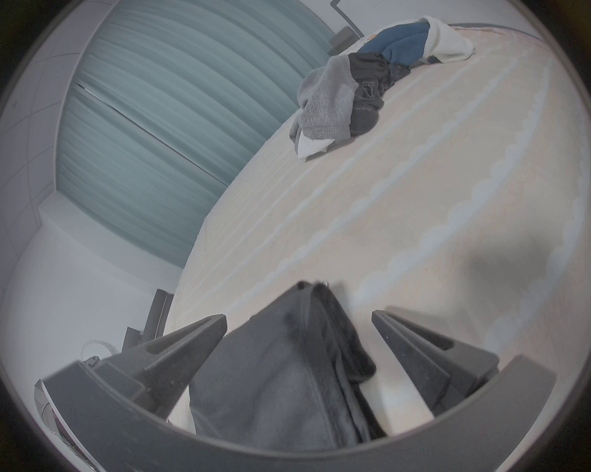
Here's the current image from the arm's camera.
Operator: which is nearer, the surface at 267,199 or the surface at 253,131
Robot: the surface at 267,199
Operator: which is nearer, the surface at 332,147 or the surface at 267,129
Robot: the surface at 332,147
Operator: which is nearer, the surface at 338,293 or the surface at 209,149
Robot: the surface at 338,293
